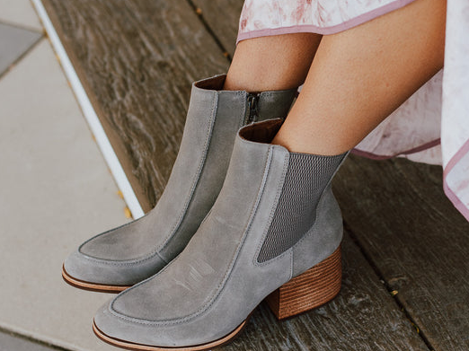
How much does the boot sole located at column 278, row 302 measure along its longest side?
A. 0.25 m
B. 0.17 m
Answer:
A.
